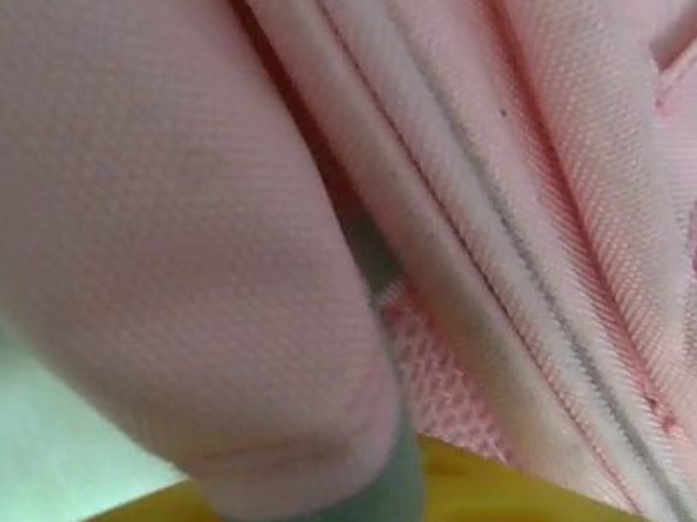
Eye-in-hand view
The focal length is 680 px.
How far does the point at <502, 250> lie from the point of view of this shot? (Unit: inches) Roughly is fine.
4 in

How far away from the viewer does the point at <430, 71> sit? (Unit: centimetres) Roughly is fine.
8 cm

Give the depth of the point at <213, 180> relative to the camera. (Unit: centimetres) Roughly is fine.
6 cm

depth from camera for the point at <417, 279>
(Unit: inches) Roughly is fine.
4 in

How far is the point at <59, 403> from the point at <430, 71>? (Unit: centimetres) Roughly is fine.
8 cm

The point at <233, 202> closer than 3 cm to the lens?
nope

